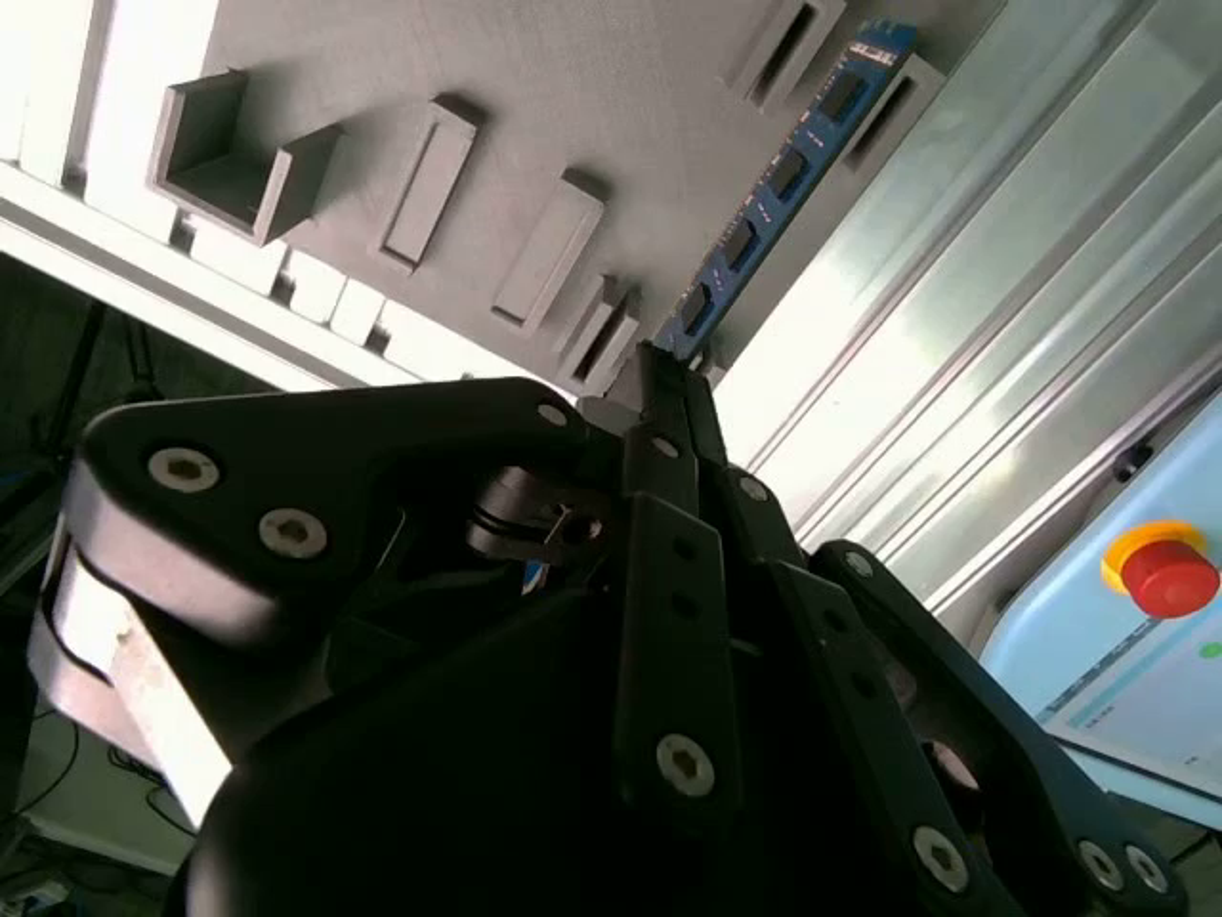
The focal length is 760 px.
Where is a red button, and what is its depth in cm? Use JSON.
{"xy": [1169, 577], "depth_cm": 27.5}
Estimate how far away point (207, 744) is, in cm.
6.4
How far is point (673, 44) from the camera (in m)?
0.233
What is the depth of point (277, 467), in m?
0.078
